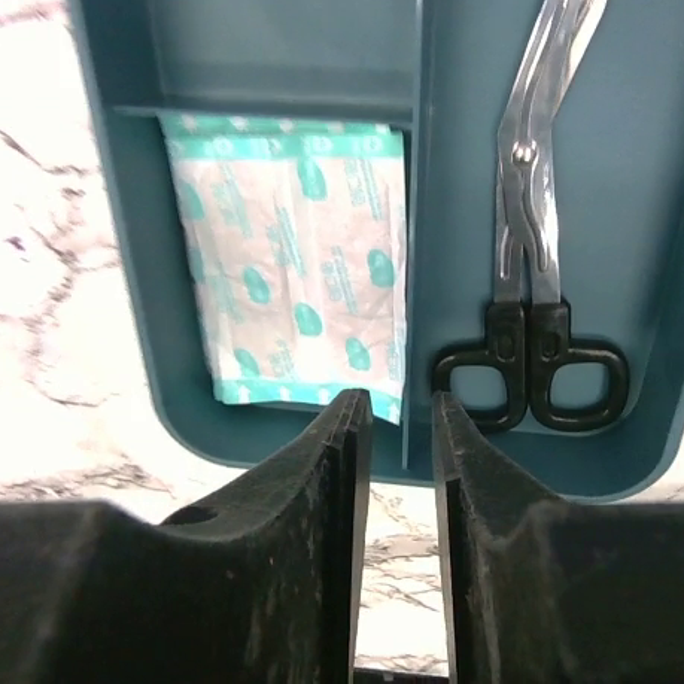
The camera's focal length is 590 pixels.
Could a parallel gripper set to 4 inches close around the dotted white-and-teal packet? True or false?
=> true
